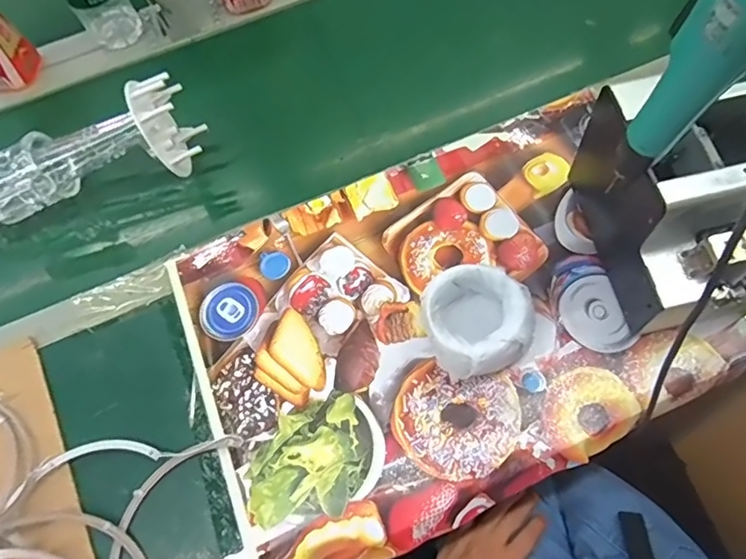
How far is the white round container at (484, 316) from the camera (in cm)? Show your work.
Opposite edges: (466, 264), (466, 379)
Physical span ≈ 10.4 cm
Apparent span = 379 − 264 = 115 px
Focal length ≈ 540 px
Distance from the camera = focal length × physical span / apparent span = 540 × 10.4 / 115 = 48.8 cm
